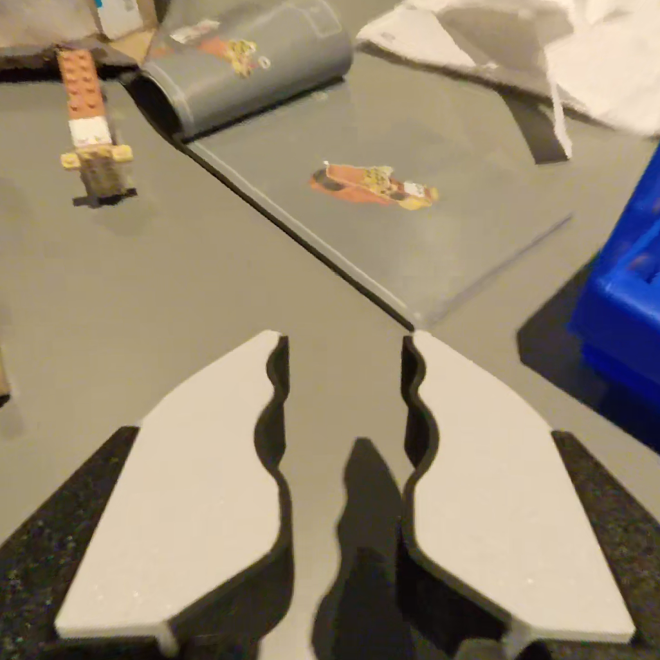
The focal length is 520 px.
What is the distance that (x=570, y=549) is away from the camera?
0.069 meters

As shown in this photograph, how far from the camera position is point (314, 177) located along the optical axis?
0.977 feet

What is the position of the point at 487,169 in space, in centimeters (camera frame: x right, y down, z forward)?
(9.3, -9.2, 30.9)

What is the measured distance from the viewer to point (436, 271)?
25.1 centimetres

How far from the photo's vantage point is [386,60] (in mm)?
400

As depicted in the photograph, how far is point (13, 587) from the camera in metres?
0.065

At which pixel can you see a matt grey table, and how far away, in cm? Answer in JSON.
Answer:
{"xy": [130, 293], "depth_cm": 24.4}

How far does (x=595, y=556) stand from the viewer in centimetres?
6.8

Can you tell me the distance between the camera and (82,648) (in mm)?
58

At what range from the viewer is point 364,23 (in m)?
0.444
